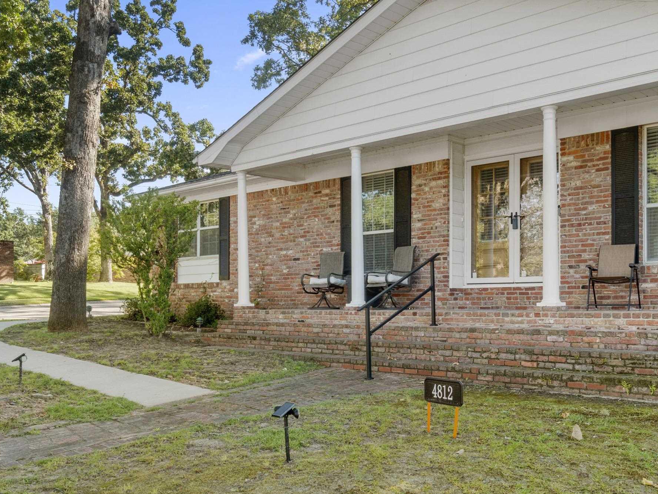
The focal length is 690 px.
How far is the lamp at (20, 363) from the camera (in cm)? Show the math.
Endpoints: (14, 357), (22, 384)
Real size ≈ 30.6 cm
Apparent size = sqrt((22 - 14)^2 + (384 - 357)^2) = 28 px
Depth = focal length * real size / apparent size = 690 * 30.6 / 28 = 754.1 cm
